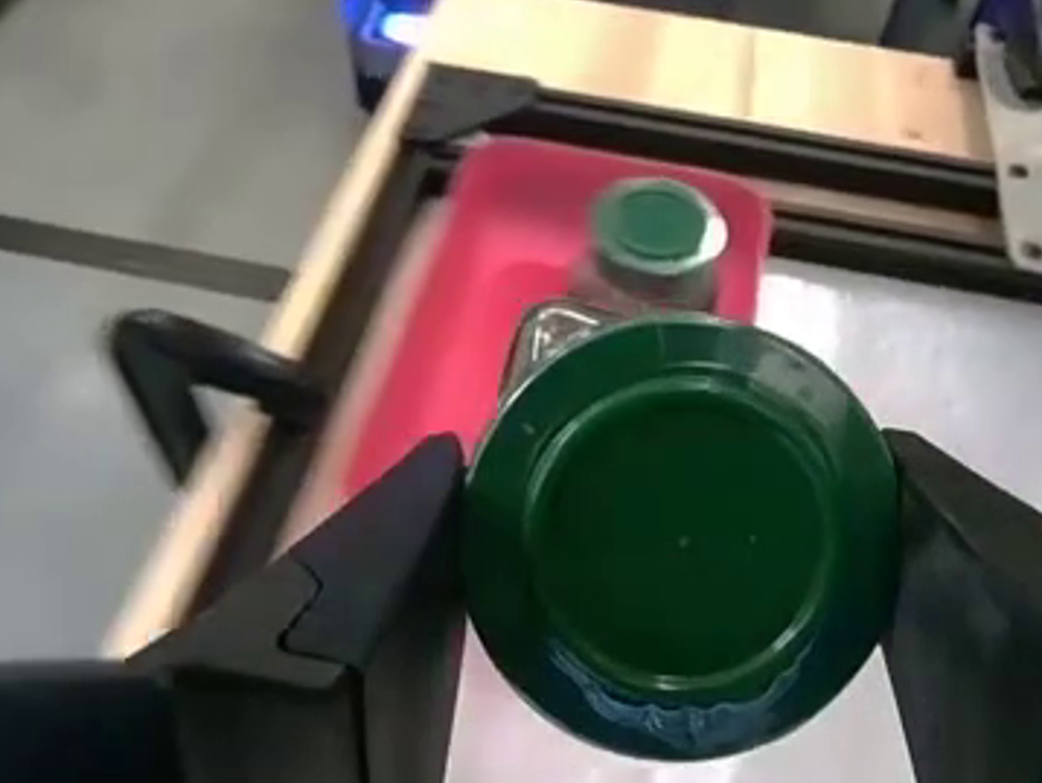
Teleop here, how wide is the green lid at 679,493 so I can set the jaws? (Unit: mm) 42 millimeters
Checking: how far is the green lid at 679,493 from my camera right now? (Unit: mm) 93 millimeters
